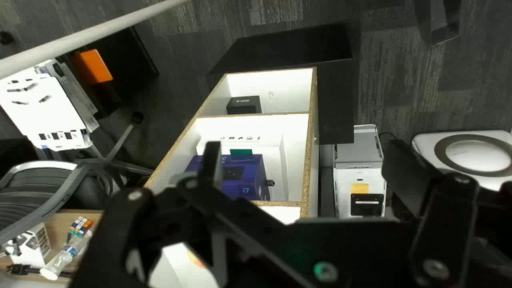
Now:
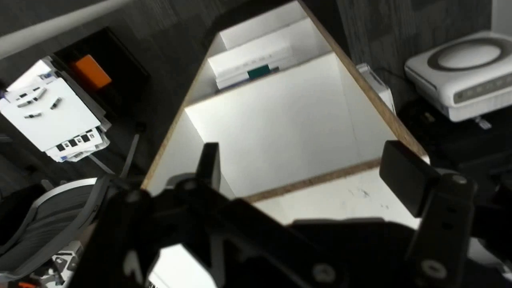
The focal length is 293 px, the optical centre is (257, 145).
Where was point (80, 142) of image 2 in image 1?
[62, 137]
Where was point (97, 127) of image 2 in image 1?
[81, 129]
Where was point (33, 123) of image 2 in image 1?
[20, 108]
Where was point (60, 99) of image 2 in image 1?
[48, 96]
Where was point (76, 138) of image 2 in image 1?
[59, 133]
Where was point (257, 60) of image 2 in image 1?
[241, 139]
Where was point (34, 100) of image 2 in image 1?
[24, 89]
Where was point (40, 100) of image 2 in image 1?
[29, 90]
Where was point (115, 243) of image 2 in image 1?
on the gripper
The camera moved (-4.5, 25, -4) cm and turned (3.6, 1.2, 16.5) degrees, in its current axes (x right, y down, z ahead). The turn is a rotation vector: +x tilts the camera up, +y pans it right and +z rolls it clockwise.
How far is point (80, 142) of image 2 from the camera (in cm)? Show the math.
In image 1: (62, 137)
Lens distortion: small
With the camera's turn undone = (62, 137) rotated by (-3.6, -1.2, -16.5) degrees = (60, 213)
Parallax in y = 213 - 142 = 71 px
Pixels from centre = 213 - 145 = 68 px
Depth = (focal length · move down - pixels from centre · move ahead) / parallax = (293 · 25 - 68 · (-4)) / 71 = (7325 - (-272)) / 71 = 7597 / 71 = 107.0 cm
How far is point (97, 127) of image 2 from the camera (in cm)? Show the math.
In image 1: (81, 129)
Lens distortion: small
With the camera's turn undone = (81, 129) rotated by (-3.6, -1.2, -16.5) degrees = (77, 199)
Parallax in y = 199 - 127 = 72 px
Pixels from centre = 199 - 145 = 54 px
Depth = (focal length · move down - pixels from centre · move ahead) / parallax = (293 · 25 - 54 · (-4)) / 72 = (7325 - (-216)) / 72 = 7541 / 72 = 104.7 cm
